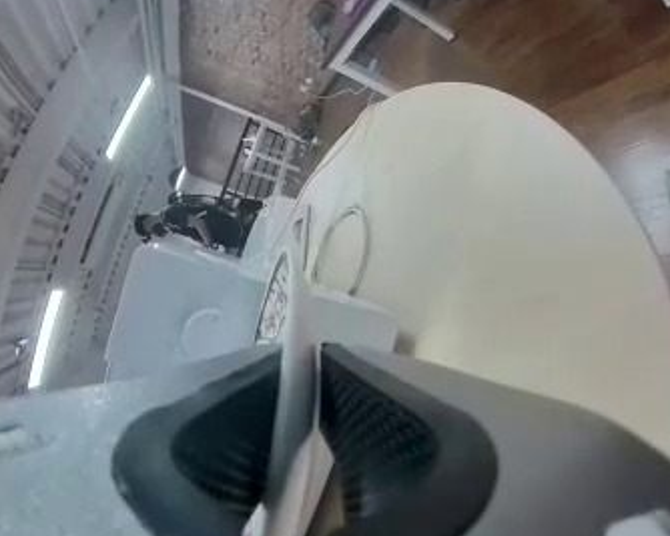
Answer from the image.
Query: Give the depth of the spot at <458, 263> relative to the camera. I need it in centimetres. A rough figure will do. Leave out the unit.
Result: 27
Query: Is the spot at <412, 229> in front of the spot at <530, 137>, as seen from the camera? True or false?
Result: false
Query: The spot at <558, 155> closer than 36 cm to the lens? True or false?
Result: true
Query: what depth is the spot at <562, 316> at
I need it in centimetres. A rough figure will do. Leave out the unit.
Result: 17
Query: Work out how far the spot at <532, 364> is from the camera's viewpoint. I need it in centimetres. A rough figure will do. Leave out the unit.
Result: 19
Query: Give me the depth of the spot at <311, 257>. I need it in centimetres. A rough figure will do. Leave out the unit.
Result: 57
